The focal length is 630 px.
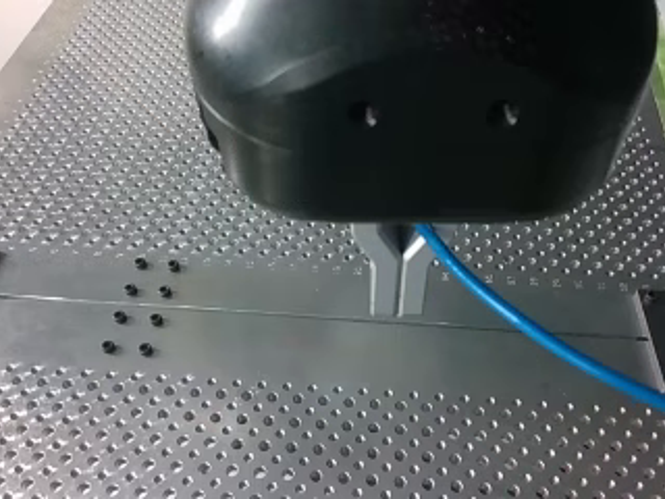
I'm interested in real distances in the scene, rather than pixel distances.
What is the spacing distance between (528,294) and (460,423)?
0.15 meters

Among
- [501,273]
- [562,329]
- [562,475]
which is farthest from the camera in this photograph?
[501,273]

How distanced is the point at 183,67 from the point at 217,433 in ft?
1.64

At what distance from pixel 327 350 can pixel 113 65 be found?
0.50 m

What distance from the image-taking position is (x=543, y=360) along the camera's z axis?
0.51m

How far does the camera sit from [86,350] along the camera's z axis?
1.703ft

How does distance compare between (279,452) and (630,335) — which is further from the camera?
(630,335)

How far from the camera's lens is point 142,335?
528 millimetres

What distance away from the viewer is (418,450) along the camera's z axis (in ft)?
1.50

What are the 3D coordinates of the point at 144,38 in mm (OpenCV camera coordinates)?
(-245, -275, 845)

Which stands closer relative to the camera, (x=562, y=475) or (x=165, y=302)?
(x=562, y=475)

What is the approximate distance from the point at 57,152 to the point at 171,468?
1.289 feet

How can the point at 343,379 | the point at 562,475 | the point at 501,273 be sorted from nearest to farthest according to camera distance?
1. the point at 562,475
2. the point at 343,379
3. the point at 501,273

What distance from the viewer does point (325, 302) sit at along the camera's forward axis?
55.2 cm

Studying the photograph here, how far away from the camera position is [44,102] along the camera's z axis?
747mm

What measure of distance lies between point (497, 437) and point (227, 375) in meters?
0.21

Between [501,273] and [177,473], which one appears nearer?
[177,473]

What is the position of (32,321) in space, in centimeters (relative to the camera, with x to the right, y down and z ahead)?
(-25.2, 6.0, 53.9)

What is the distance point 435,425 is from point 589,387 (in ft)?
0.42

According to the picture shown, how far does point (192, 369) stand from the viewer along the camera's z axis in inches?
19.93

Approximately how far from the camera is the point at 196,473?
0.45 meters

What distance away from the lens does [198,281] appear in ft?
1.86

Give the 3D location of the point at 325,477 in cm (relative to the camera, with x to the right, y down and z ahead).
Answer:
(-0.5, 16.2, 44.5)
